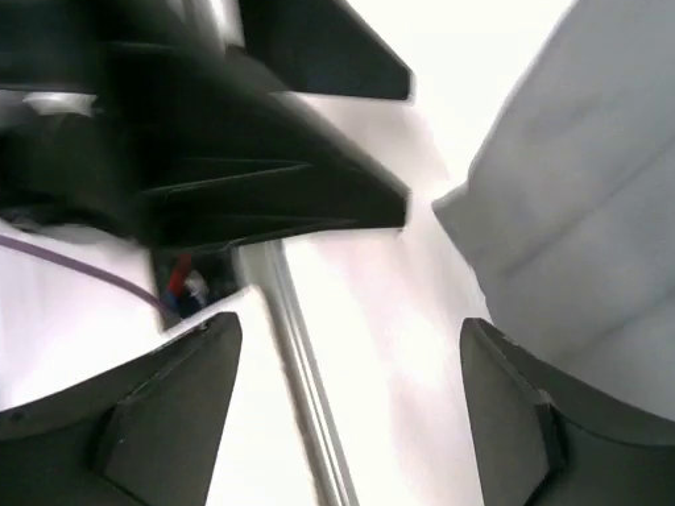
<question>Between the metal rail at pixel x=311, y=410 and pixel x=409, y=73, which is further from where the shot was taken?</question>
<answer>The metal rail at pixel x=311, y=410 is the farther one.</answer>
